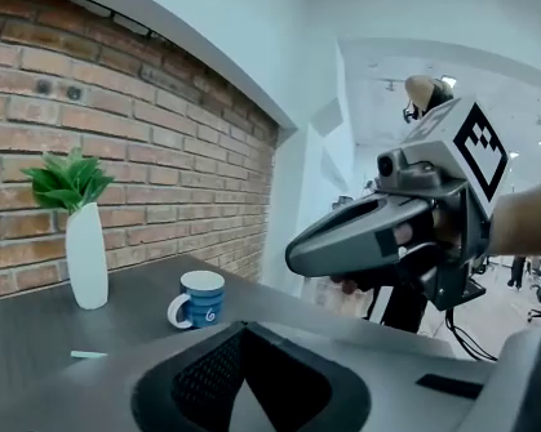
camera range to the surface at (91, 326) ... 21.7 centimetres
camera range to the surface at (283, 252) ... 124.4 centimetres
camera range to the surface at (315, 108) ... 109.8 centimetres
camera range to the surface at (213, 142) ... 71.6 centimetres
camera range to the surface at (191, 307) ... 27.6 centimetres
